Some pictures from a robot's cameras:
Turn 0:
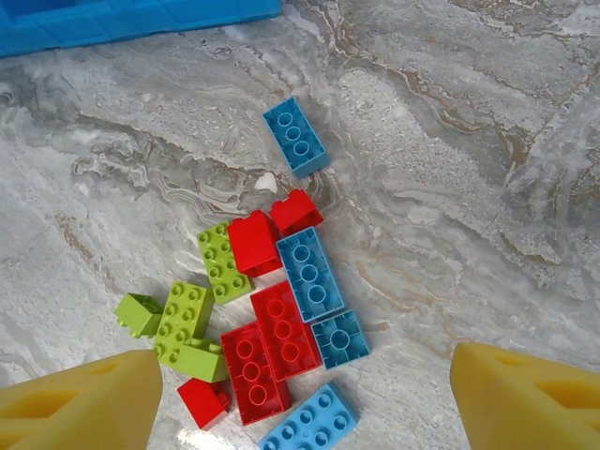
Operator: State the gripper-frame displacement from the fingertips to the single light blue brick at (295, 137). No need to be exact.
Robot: left: 0.00 m, then up: 0.01 m, then forward: 0.24 m
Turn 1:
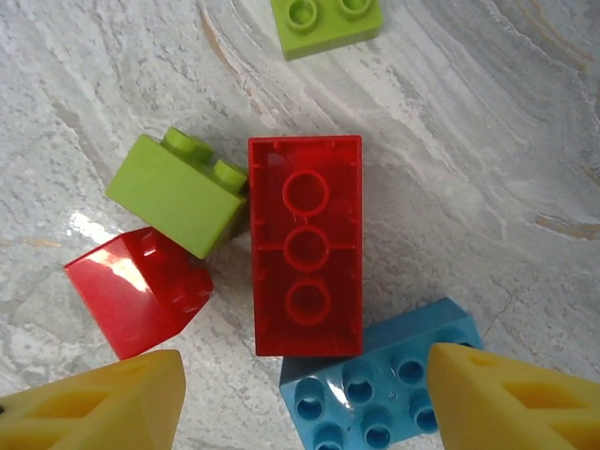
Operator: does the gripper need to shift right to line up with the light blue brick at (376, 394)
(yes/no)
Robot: yes
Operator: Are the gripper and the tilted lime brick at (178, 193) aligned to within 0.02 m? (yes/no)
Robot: no
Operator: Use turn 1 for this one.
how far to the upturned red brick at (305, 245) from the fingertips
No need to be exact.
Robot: around 0.03 m
